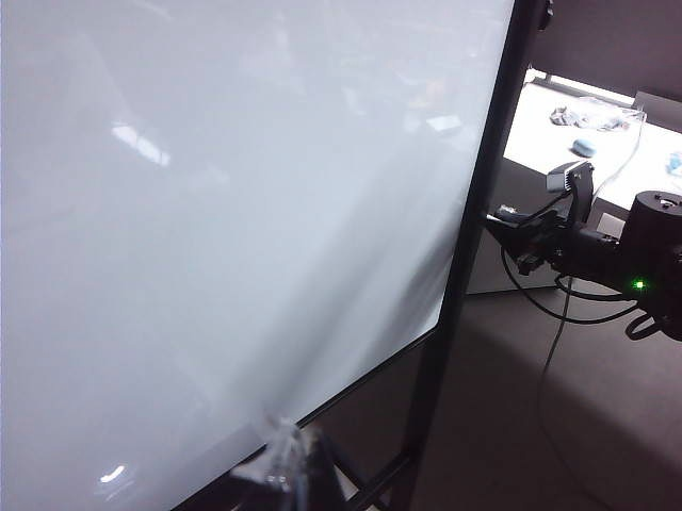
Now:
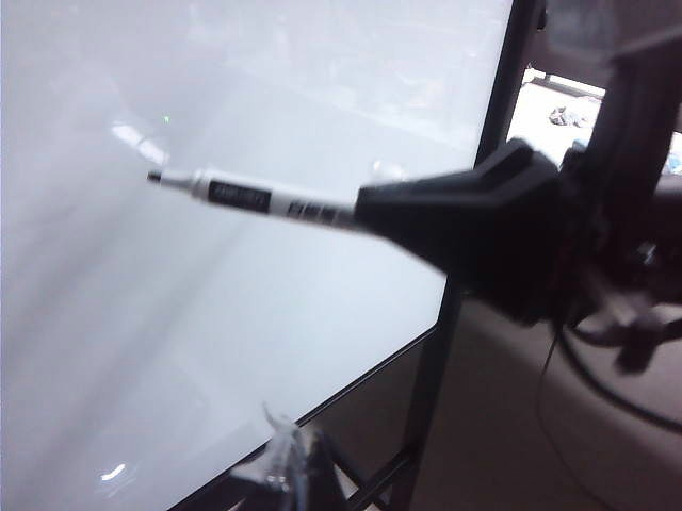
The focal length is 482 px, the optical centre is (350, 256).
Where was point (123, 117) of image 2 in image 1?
[122, 117]
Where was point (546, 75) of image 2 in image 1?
[546, 75]
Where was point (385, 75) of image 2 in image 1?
[386, 75]
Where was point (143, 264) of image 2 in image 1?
[143, 265]
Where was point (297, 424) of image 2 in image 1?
[298, 425]
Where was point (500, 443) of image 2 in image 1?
[500, 444]
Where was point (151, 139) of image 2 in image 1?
[152, 140]
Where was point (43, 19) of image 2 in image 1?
[43, 19]
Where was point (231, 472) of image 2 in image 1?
[232, 472]
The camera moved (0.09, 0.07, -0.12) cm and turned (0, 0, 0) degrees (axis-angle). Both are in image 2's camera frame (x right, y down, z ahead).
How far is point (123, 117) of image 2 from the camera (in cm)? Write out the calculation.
Match in image 1: (122, 117)
Lens distortion: small
Corrected for the turn = (122, 117) rotated by (0, 0, 0) degrees = (122, 117)
Disparity in x = 122 - 123 = -1 px, too small to triangulate
Depth ≈ 28.2 cm
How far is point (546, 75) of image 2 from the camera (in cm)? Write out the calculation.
Match in image 1: (546, 75)
Lens distortion: small
Corrected for the turn = (546, 75) rotated by (0, 0, 0) degrees = (546, 75)
Disparity in x = 546 - 546 = 0 px, too small to triangulate
Depth ≈ 175.9 cm
